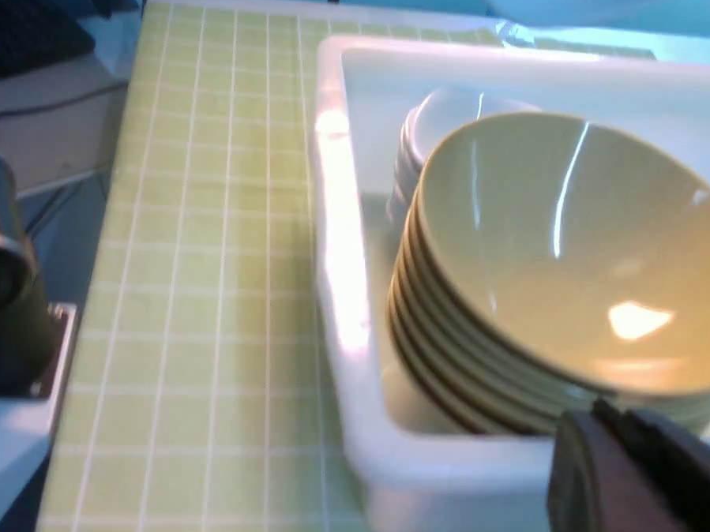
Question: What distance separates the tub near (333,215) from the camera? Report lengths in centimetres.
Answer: approximately 46.7 cm

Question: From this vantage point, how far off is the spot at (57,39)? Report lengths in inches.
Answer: approximately 39.7 in

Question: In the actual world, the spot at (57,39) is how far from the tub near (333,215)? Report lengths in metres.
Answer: approximately 0.731 m

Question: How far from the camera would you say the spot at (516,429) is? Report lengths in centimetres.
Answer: approximately 40.6 cm

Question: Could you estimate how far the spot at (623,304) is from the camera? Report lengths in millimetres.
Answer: approximately 475 mm

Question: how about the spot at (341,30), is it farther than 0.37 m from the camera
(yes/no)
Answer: yes

